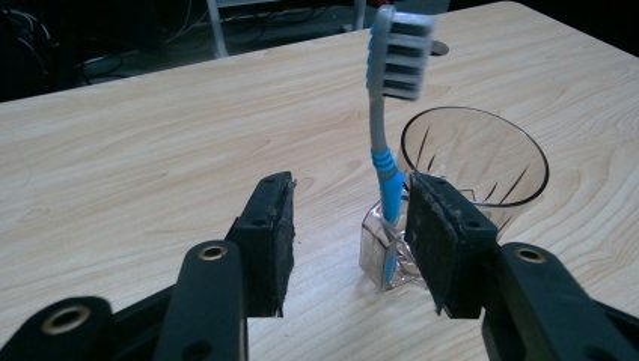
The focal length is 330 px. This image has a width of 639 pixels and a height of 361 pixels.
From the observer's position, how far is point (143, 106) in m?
0.35

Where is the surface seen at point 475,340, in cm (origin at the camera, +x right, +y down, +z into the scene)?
(10.0, 10.3, 20.8)

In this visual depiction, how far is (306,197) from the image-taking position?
11.03 inches

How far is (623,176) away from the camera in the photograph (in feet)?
0.99

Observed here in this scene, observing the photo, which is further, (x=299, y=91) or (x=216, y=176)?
(x=299, y=91)

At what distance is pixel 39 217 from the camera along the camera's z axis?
0.26 metres

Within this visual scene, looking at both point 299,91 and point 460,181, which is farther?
point 299,91

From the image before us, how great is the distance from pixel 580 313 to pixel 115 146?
0.36 m

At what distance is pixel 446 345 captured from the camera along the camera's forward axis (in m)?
0.21

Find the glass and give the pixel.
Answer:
(483, 158)

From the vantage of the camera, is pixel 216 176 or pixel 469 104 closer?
pixel 216 176

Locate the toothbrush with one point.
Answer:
(382, 128)

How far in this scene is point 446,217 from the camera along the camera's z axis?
8.1 centimetres

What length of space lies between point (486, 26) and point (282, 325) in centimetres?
52.8

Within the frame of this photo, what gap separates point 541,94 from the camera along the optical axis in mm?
389

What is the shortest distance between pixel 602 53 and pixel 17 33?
5.654ft

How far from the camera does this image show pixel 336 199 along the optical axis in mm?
279

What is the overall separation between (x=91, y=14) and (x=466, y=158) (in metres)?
1.91

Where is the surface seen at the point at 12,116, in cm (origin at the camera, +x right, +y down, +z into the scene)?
(-31.8, -6.7, 33.7)
